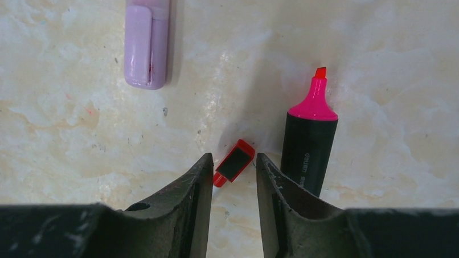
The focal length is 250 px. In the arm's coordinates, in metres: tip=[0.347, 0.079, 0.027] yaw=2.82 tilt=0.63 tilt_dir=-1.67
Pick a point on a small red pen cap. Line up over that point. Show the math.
Small red pen cap: pixel (238, 158)
Spot straight below the gripper: (235, 156)
Error right in the picture ≈ 0.003 m
Error up in the picture ≈ -0.001 m
Picture right, in the arm's axes = (cos(yaw), sin(yaw)) = (cos(2.82), sin(2.82)) = (-0.949, 0.316)
Picture up, in the arm's axes = (-sin(yaw), cos(yaw)) = (-0.316, -0.949)
Move = error right × picture right + error up × picture up = 0.003 × (-0.949, 0.316) + (-0.001) × (-0.316, -0.949) = (-0.003, 0.002) m
Goal = tip + move = (0.347, 0.079) + (-0.003, 0.002) = (0.344, 0.081) m
Length of the move = √((-0.003)² + 0.002²) = 0.004 m
Lined up before the move (within 0.02 m)? 0.004 < 0.02, so yes
